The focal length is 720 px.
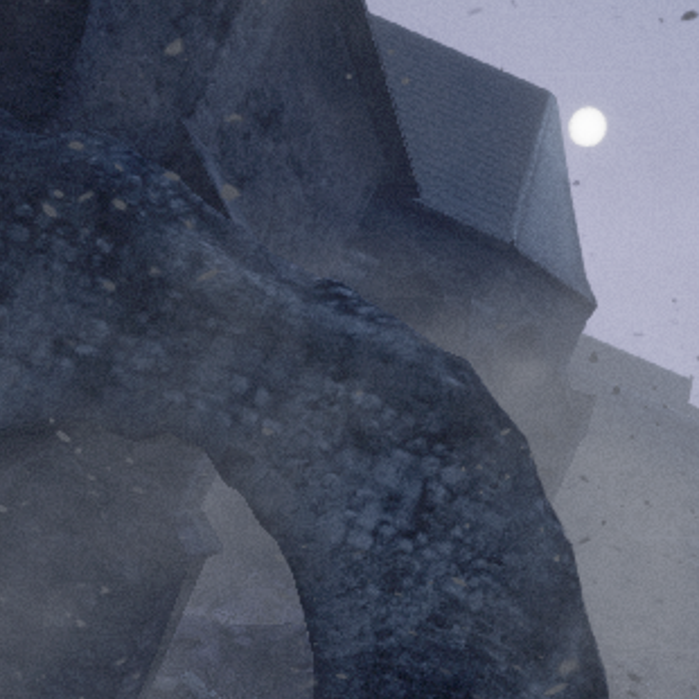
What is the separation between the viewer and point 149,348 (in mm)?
4150

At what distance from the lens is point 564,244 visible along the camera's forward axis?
1564 cm

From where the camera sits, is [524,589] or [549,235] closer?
[524,589]

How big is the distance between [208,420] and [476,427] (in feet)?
4.61

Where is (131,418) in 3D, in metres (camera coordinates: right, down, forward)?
(-1.10, 0.38, 4.08)

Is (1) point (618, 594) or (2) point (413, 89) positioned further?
(1) point (618, 594)

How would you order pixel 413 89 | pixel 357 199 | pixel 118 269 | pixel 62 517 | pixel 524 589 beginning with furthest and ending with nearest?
1. pixel 413 89
2. pixel 357 199
3. pixel 62 517
4. pixel 118 269
5. pixel 524 589

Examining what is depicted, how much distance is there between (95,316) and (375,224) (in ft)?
36.2

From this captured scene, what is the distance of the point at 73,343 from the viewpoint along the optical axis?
4.26m

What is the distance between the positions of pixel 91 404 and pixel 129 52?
235 cm

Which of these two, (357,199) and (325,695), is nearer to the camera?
(325,695)

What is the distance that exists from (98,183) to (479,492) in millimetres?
2709

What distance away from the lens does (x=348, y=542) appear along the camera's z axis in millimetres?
3632

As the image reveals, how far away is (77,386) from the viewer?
13.7 ft

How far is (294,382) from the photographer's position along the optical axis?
3876 mm

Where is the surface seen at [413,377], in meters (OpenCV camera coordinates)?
(0.35, 0.15, 3.73)

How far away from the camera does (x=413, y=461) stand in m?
3.64

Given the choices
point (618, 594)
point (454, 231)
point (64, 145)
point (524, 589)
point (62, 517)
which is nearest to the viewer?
point (524, 589)

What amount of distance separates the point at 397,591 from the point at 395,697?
0.50 meters

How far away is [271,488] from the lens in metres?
3.79

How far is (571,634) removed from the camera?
3278mm

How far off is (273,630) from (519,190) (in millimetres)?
10428

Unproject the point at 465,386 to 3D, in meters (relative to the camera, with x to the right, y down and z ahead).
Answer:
(0.62, 0.20, 3.71)
